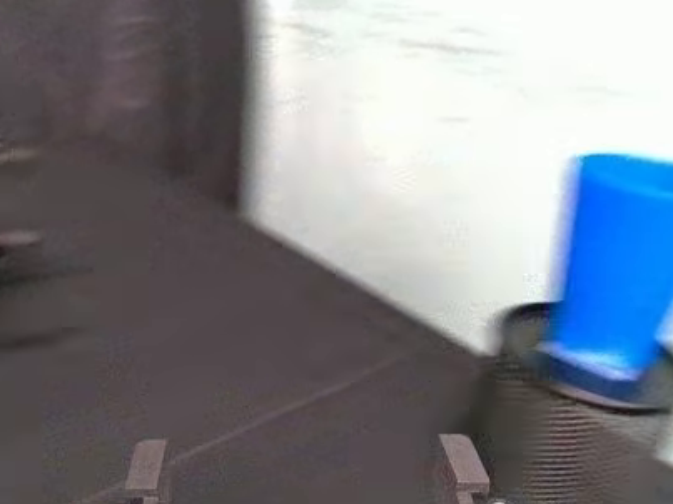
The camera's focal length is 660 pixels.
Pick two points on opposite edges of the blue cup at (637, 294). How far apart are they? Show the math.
Physical size: about 10.1 cm
Edge pixels: (622, 381), (662, 161)
Apparent size = sqrt((662 - 622)^2 + (381 - 161)^2) = 224 px
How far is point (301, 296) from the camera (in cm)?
52.3
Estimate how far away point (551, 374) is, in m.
0.270
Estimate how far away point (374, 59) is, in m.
0.849
